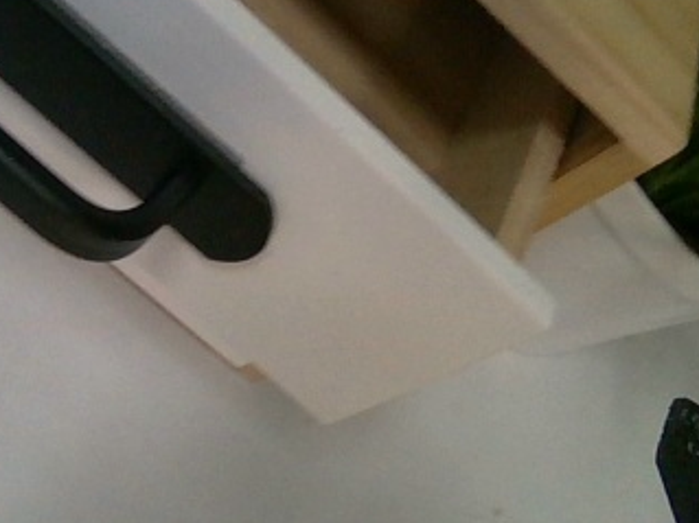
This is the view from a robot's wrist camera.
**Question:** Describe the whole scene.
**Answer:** A small wooden drawer with a white front and a black handle is pulled open, showing its bare wood inside. It sits on a pale, plain surface and appears tilted in the view. Something dark green shows at the right edge, with a black object below it at the lower right.

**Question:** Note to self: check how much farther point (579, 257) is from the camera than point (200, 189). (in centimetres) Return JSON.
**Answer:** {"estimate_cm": 22.0}

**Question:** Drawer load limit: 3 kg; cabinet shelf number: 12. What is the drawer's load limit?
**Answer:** 3 kg

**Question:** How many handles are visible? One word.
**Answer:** One

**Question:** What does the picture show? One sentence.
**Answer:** A tilted close-up of an open wooden drawer with a white front and a black handle, on a pale surface.

